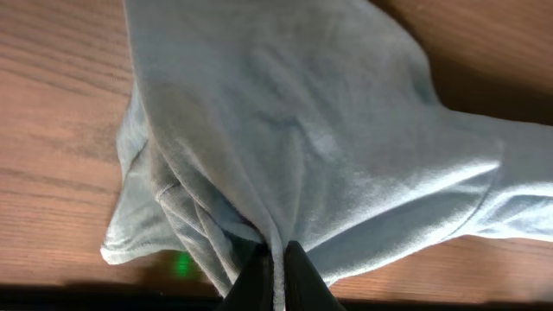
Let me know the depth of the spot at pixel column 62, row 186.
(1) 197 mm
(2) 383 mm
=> (1) 197 mm
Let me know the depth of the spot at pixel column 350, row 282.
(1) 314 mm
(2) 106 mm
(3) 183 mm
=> (1) 314 mm
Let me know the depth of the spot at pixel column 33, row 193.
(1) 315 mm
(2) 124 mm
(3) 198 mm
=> (3) 198 mm
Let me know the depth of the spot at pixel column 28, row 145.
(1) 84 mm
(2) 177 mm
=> (2) 177 mm
